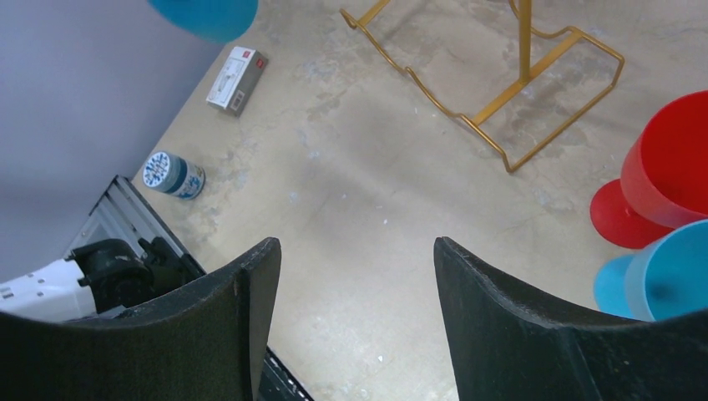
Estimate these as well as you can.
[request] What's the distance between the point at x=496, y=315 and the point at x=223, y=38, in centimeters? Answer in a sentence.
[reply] I'd say 34.7 cm.
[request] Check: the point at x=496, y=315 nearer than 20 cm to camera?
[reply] yep
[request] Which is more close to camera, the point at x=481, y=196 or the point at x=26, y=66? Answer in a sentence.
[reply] Pretty sure it's the point at x=481, y=196.
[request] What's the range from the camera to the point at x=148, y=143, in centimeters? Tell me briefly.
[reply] Roughly 71.6 cm.
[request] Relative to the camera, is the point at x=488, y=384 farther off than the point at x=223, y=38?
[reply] nope
